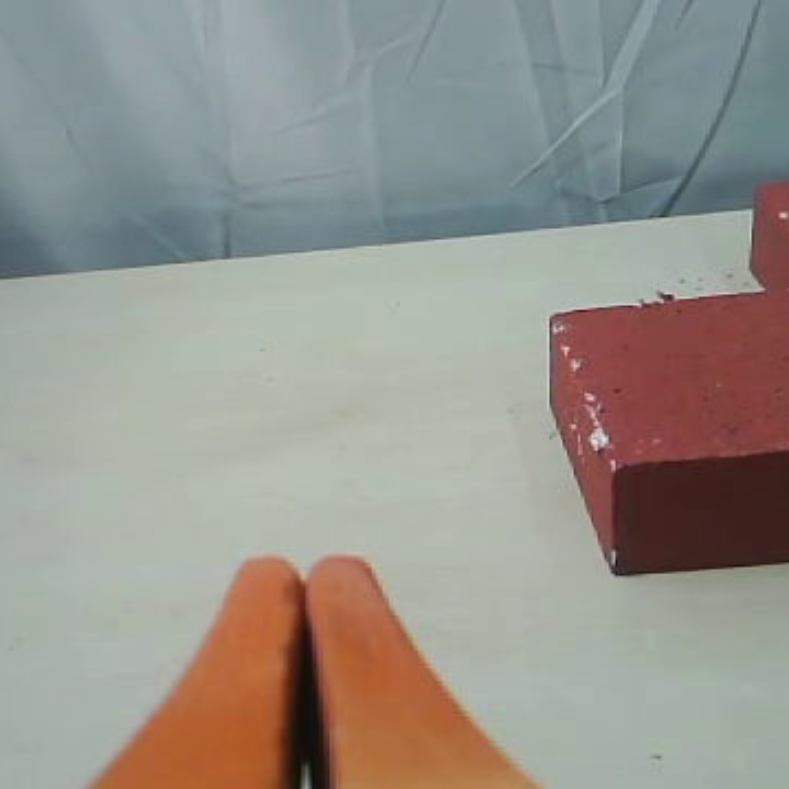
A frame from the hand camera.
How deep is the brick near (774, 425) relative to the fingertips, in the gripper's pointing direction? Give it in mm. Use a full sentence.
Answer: The fingertips would draw even with the brick near (774, 425) after a forward move of 250 millimetres.
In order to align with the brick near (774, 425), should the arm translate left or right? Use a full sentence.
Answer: Measured against the claw, the brick near (774, 425) lies right.
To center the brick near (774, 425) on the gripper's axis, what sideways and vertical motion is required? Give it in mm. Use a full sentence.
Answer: To line the gripper up with the brick near (774, 425) in its own frame, it should move 169 millimetres to the right and 86 millimetres down.
